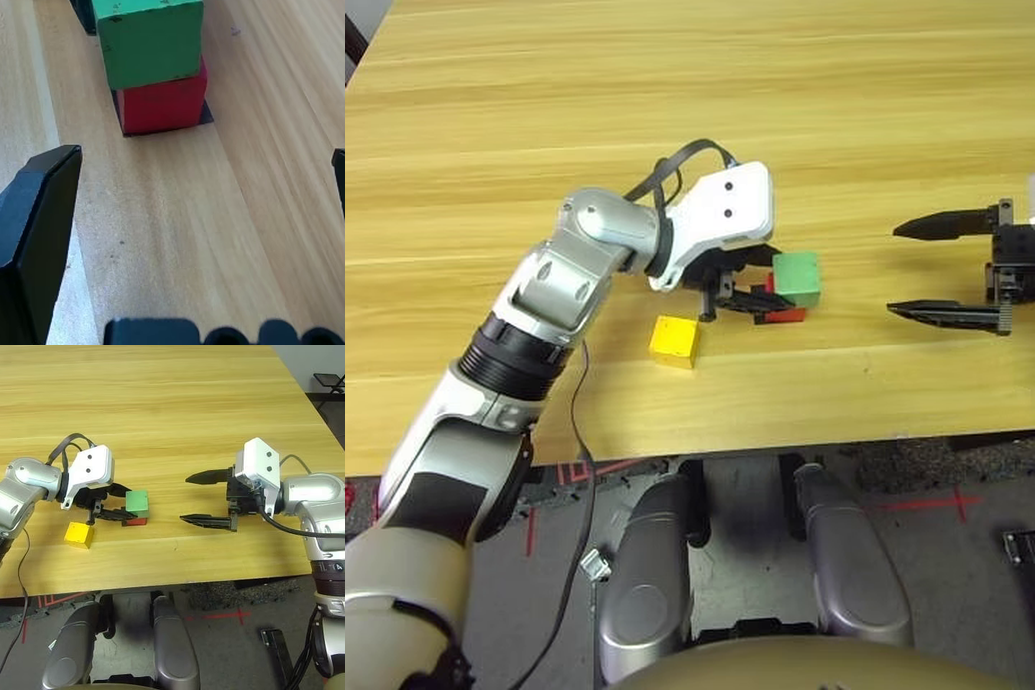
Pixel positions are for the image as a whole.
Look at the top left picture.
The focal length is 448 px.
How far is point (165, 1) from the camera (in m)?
0.163
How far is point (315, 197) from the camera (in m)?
0.219
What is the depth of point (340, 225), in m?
0.212
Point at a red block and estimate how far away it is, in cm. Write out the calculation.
Pixel: (162, 106)
Edge pixels: (121, 122), (206, 88)
Span in pixels = √((206 - 121)² + (122 - 88)²) = 92 px
Real span ≈ 4.4 cm
Depth = focal length · real span / span in pixels = 448 · 4.4 / 92 = 21.4 cm
